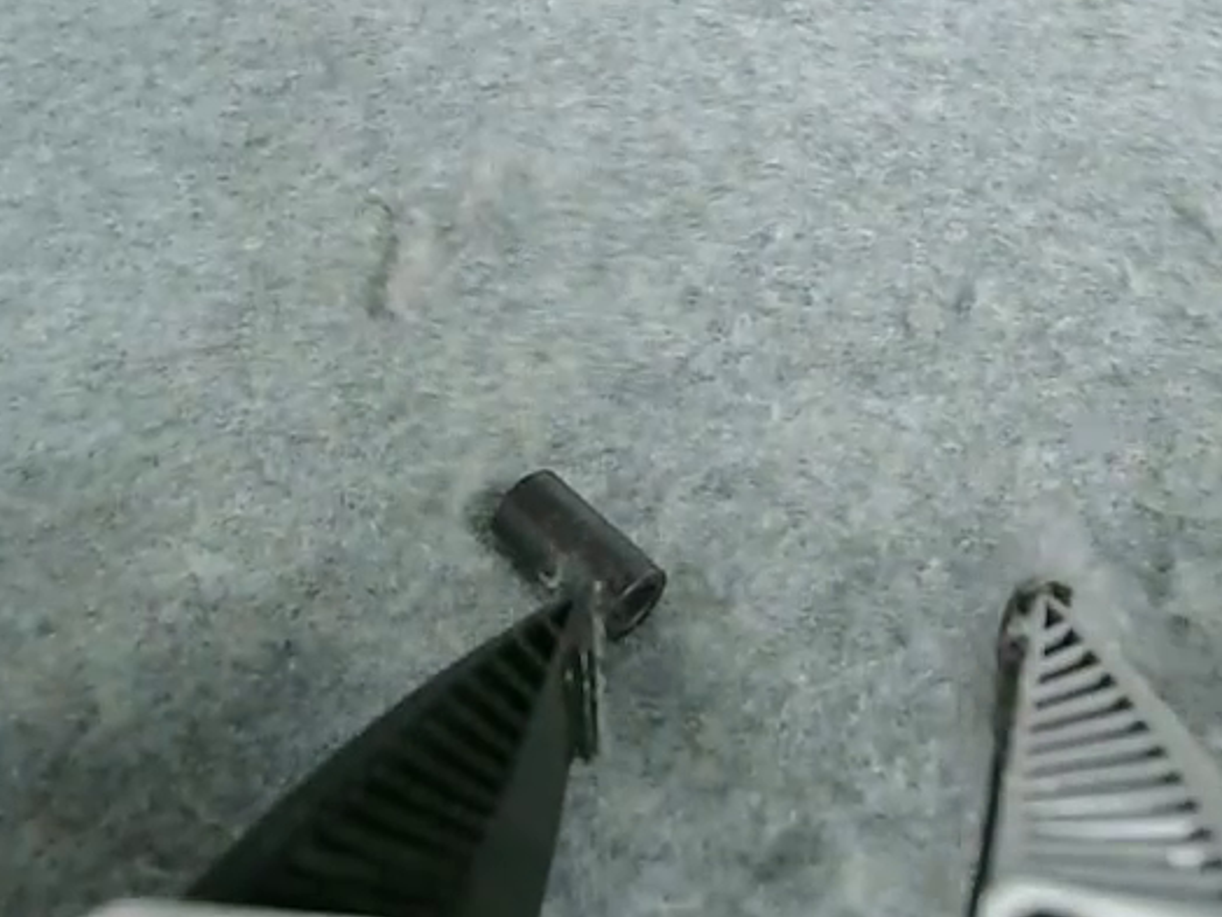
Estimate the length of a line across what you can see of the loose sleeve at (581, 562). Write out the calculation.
Real size ≈ 3.7 cm
Endpoints: (505, 495), (645, 618)
Apparent size = √((645 − 505)² + (618 − 495)²) = 186 px
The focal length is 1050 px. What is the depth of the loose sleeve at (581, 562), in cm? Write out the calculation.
Distance from the camera = focal length × real size ÷ apparent size = 1050 × 3.7 ÷ 186 = 20.9 cm
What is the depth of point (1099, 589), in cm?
21.2
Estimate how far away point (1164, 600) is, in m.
0.211
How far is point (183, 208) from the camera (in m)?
0.284
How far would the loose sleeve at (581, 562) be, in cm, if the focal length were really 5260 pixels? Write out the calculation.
Distance from the camera = focal length × real size ÷ apparent size = 5260 × 3.7 ÷ 186 = 104.6 cm
